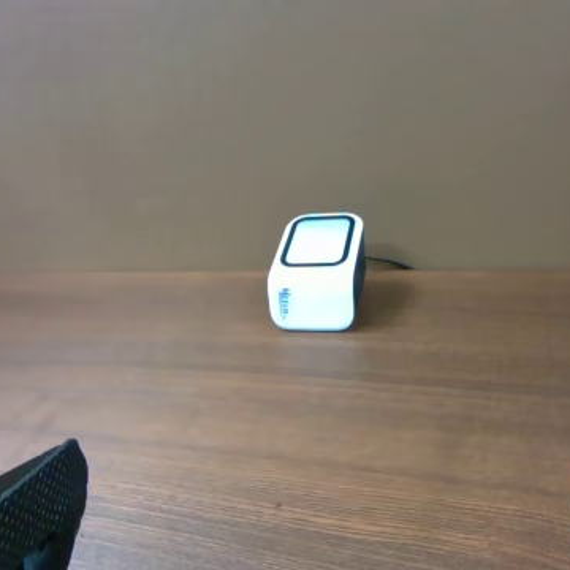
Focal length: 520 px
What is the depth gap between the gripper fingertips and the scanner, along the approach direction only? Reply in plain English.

Roughly 39.8 centimeters.

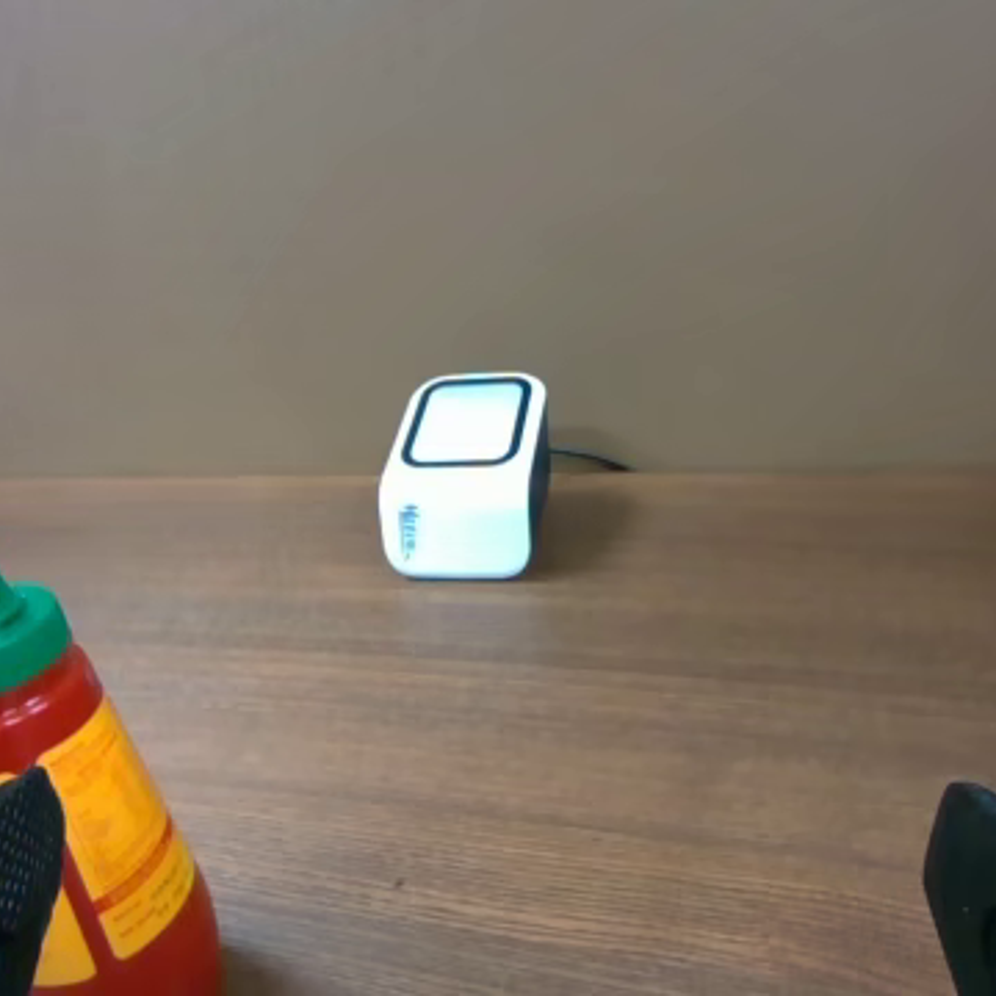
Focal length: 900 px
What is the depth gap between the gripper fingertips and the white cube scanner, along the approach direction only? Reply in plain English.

Roughly 39.7 centimeters.

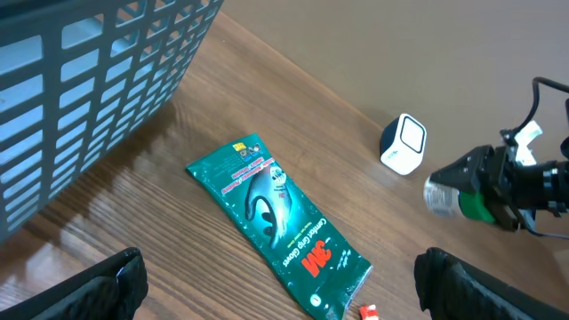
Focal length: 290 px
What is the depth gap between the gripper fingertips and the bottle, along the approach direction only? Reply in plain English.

Roughly 25.9 centimeters.

